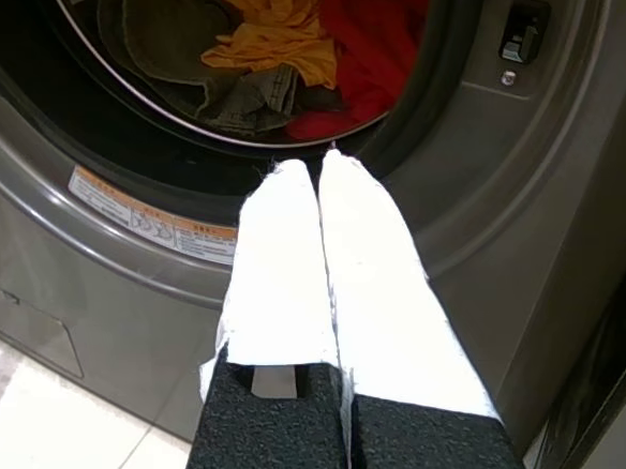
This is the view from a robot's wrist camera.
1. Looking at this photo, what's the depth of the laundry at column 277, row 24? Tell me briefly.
Somewhere near 0.799 m.
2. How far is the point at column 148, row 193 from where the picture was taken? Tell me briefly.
Approximately 0.551 m.
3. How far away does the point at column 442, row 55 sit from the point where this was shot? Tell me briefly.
Close to 0.377 m.
